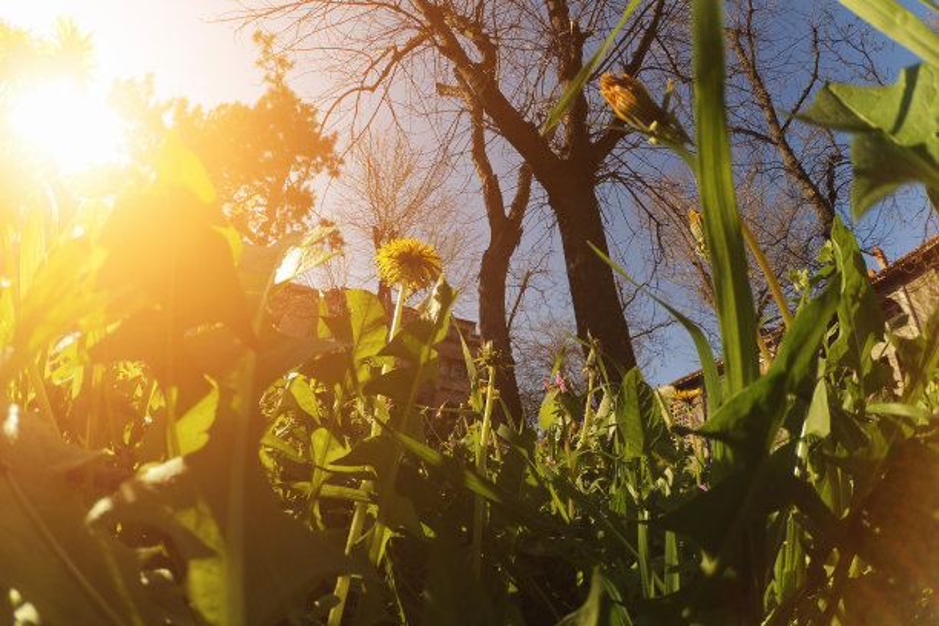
Q1. Looking at this photo, what's the depth of the green leaf located at (774,387) (millimeters)?
A1. 268

Q2. Can you tell how far the broad leaf located at (639,416) is from the camera (millimeters)?
A2. 493

Q3. How far is the surface at (131,212) from me, looking through this camera (millimeters)?
A3. 255

